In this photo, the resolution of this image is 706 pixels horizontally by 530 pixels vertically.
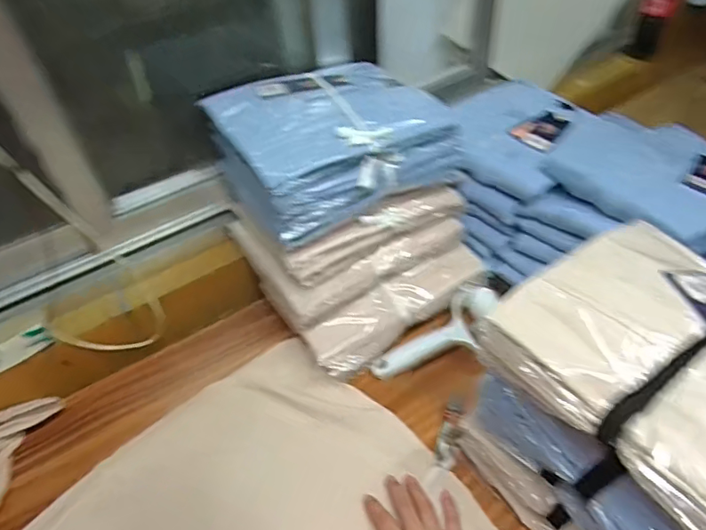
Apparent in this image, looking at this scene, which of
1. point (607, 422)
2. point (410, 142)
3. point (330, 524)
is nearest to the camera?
point (607, 422)

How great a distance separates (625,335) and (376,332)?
322 mm

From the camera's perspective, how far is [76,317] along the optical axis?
0.660 metres

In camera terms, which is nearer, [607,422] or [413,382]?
[607,422]

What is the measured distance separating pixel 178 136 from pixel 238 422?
50.0 centimetres

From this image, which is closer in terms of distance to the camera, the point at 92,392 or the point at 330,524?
the point at 330,524

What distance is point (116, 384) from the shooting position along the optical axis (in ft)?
2.250

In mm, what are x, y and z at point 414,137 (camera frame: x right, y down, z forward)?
(73, -152, 613)

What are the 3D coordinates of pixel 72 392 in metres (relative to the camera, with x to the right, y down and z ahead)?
(-0.367, 0.167, 0.675)

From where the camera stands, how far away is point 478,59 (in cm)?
88.7

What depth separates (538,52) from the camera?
97.0cm

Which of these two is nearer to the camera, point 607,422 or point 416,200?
point 607,422

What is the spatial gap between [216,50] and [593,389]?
71.1cm

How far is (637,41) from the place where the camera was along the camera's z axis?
1039 mm

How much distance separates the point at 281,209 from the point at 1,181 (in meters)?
0.471

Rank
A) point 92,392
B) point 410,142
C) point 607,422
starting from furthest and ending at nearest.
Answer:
point 92,392 > point 410,142 > point 607,422

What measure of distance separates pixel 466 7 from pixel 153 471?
31.34 inches

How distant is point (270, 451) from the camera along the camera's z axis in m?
0.584

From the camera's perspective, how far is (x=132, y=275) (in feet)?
2.241

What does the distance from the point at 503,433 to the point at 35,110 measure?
58.6 centimetres

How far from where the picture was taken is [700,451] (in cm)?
32.9

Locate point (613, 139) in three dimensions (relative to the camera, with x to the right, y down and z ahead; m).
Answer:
(0.360, -0.174, 0.713)

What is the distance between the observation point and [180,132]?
33.69 inches
